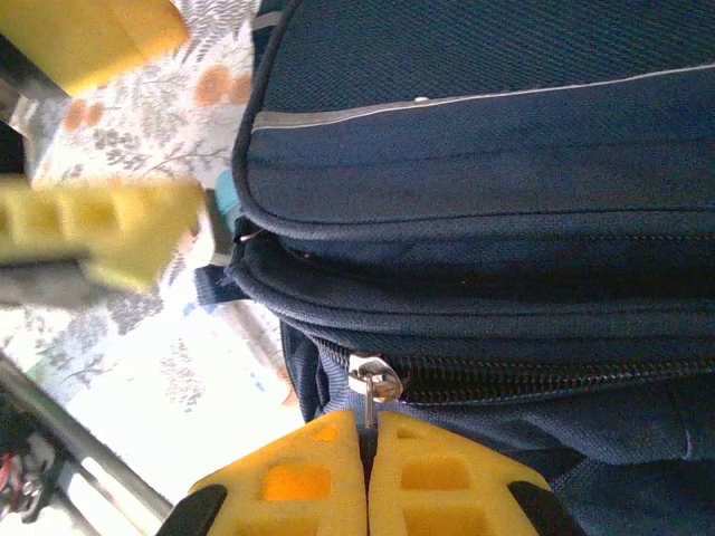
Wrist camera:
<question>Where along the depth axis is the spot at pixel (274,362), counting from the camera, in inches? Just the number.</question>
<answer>11.7</answer>
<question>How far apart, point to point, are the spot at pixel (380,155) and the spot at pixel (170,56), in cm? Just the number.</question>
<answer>39.0</answer>
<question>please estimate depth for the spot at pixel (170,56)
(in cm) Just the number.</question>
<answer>42.8</answer>
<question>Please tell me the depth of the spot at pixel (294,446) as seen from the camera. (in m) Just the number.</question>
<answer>0.074</answer>
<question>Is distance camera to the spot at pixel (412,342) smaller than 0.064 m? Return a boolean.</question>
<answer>False</answer>
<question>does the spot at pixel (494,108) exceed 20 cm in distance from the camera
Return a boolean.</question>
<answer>False</answer>
